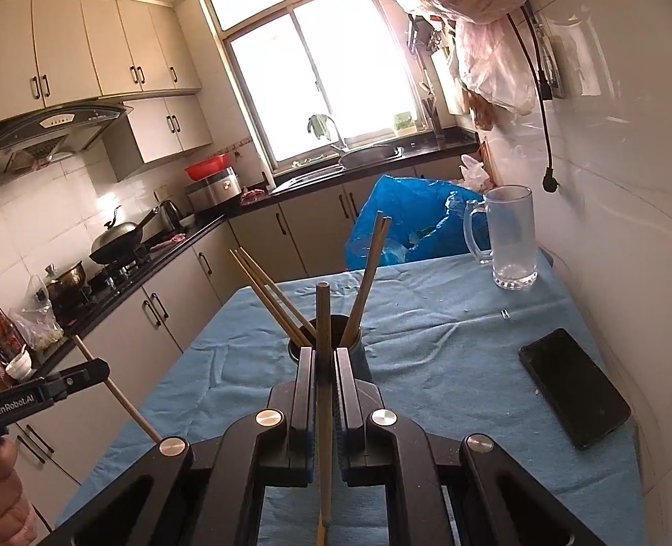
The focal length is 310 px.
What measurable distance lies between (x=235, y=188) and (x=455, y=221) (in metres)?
1.436

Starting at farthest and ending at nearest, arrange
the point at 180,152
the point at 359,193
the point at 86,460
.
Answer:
1. the point at 180,152
2. the point at 359,193
3. the point at 86,460

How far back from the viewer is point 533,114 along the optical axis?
0.546 meters

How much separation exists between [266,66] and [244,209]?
1.131 m

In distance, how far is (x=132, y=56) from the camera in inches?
47.47

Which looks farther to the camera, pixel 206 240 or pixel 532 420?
pixel 206 240

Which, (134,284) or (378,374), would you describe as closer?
(378,374)

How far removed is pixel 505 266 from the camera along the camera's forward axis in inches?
17.57

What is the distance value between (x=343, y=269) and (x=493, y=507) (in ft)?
5.601

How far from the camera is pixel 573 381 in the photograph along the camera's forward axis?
0.832ft

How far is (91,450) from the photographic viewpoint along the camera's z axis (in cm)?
69.2

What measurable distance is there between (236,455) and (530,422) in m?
0.314

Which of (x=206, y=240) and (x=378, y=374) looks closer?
(x=378, y=374)

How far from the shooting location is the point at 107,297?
988 millimetres

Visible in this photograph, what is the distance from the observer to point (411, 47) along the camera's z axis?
4.664ft

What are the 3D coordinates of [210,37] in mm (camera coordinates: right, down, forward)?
(-893, -1744, 1652)

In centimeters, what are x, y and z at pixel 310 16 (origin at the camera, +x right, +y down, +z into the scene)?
(-14.5, -175.8, 157.8)

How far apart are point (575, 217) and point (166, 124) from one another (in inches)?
83.15

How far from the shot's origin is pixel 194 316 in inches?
54.09

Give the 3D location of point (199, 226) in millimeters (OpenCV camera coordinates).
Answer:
(-790, -275, 1661)

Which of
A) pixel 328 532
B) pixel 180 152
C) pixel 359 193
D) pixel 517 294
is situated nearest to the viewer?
pixel 328 532

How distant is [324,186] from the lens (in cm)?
153.9

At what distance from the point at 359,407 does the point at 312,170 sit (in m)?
2.097
